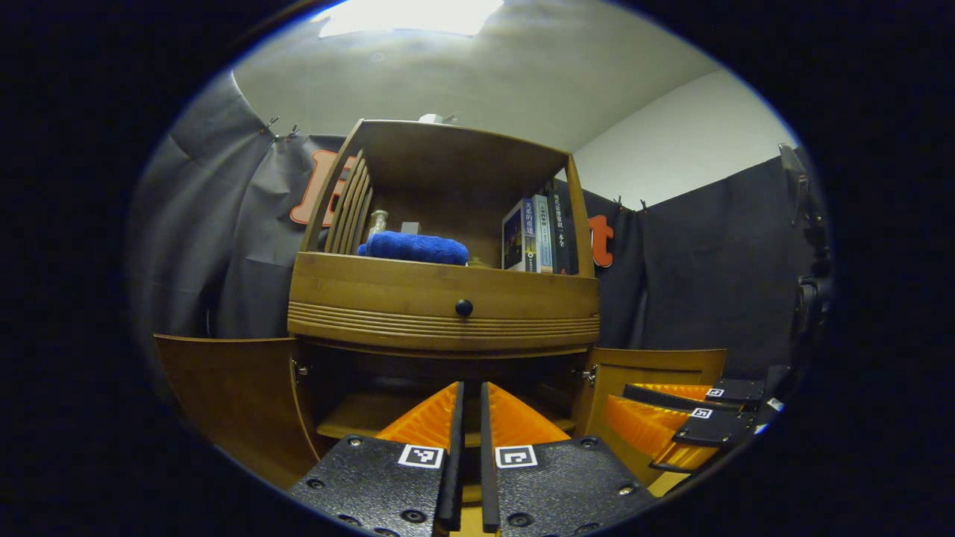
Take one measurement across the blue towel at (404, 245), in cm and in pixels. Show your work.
Real size ≈ 17.9 cm
Edges: (366, 242), (467, 252)
Size in pixels = sqrt((467 - 366)^2 + (252 - 242)^2) = 101 px
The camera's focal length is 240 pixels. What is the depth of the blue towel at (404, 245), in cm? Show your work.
Distance = focal length * real size / size in pixels = 240 * 17.9 / 101 = 42.5 cm
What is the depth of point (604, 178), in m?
1.428
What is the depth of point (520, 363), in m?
0.686
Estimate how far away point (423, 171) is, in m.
0.688
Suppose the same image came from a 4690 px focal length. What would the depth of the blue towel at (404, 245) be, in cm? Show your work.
Distance = focal length * real size / size in pixels = 4690 * 17.9 / 101 = 831.2 cm
